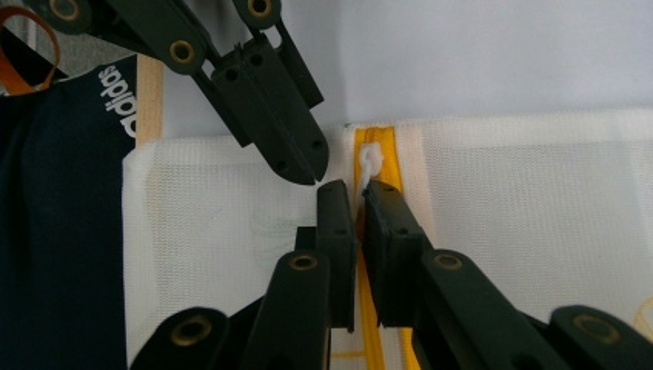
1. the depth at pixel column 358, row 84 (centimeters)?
12.1 centimeters
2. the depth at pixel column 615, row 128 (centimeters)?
11.1 centimeters
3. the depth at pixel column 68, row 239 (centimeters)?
15.9 centimeters
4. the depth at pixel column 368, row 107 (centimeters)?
12.0 centimeters
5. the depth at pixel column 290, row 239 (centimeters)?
11.6 centimeters
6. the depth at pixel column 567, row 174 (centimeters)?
11.0 centimeters
